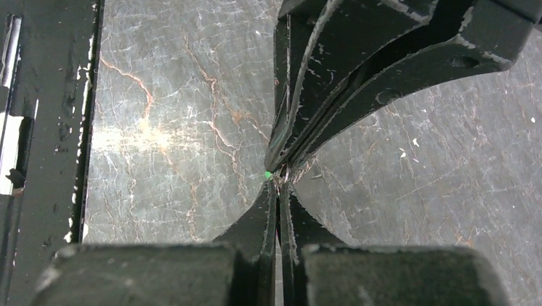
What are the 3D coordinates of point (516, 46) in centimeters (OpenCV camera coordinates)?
(6.3, -2.7, 7.7)

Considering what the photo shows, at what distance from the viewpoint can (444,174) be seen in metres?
0.369

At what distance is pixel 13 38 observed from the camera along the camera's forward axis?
29.7cm

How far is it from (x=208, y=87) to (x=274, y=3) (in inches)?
5.32

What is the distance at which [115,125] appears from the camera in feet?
0.991

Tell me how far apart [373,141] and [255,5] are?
0.690 ft

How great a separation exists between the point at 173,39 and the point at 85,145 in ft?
0.452

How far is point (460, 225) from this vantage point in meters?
0.358

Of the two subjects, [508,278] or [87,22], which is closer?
[87,22]

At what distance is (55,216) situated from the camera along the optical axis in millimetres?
274

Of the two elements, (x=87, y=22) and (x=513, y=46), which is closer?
(x=513, y=46)

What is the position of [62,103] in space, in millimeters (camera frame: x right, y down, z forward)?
(-192, -46, 296)

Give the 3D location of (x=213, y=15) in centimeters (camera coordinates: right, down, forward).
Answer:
(-6.4, -15.3, 35.1)

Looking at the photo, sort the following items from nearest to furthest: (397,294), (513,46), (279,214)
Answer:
(397,294) < (513,46) < (279,214)

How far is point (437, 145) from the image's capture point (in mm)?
377

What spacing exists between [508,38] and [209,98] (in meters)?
0.281

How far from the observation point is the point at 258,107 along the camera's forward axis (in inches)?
13.26

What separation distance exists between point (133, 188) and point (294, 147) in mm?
202

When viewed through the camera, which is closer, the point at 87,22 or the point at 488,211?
the point at 87,22

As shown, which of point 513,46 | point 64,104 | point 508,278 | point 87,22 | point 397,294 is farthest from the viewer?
point 508,278

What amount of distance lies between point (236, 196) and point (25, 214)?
178 millimetres

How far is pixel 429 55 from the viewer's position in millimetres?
86

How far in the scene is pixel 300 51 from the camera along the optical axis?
5.48 inches
